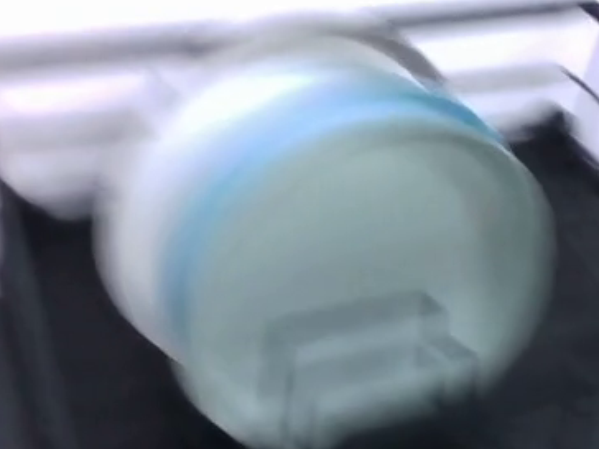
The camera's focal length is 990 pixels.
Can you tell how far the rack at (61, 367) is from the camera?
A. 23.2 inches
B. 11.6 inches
A
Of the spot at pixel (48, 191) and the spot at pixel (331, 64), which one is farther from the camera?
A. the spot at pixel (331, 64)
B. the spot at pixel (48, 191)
B
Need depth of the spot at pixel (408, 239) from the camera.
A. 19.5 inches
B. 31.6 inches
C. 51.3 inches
A
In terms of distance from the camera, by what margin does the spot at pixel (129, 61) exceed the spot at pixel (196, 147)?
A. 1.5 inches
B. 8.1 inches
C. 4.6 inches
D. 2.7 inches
C
